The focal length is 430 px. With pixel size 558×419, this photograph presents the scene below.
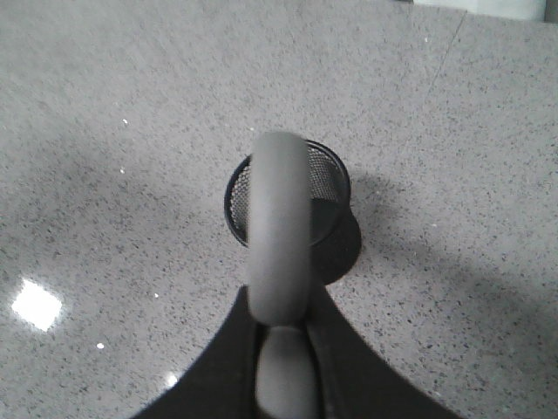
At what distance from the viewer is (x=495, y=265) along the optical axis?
1.076 ft

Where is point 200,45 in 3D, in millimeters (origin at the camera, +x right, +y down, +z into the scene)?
(-101, -189, 526)

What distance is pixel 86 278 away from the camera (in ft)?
1.373

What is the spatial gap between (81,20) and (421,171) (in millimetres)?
529

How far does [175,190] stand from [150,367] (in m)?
0.168

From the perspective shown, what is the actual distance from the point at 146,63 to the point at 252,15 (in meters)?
0.145

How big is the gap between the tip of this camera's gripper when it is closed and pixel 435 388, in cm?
23.6

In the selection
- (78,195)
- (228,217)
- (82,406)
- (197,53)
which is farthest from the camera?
(197,53)

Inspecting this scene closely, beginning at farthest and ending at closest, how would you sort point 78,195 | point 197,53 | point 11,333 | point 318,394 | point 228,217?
point 197,53, point 78,195, point 11,333, point 228,217, point 318,394

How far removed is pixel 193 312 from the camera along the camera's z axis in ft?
1.226

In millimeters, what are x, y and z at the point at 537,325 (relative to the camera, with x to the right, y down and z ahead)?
(180, 88, 303)

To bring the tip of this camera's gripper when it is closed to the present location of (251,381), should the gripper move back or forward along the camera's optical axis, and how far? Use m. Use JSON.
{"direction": "back", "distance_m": 0.043}

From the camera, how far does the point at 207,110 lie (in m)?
0.475

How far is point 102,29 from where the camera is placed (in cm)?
59.4

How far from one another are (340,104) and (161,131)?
200 millimetres

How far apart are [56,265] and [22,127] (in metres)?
0.216

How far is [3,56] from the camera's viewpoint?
2.063 ft

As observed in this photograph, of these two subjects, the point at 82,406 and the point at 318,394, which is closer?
the point at 318,394

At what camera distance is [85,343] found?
1.271ft

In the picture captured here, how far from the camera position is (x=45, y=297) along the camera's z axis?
0.421 m

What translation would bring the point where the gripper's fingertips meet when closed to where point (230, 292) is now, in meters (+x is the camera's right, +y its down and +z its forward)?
(-0.046, 0.049, 0.256)

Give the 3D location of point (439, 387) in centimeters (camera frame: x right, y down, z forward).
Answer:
(11.0, 13.1, 30.2)

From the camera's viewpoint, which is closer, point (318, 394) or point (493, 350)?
point (318, 394)

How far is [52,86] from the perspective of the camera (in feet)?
1.853

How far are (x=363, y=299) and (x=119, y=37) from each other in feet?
1.554

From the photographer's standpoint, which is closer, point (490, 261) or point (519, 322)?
point (519, 322)

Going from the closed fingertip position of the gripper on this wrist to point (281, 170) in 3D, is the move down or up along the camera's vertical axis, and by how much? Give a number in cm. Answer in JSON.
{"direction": "up", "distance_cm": 3.7}
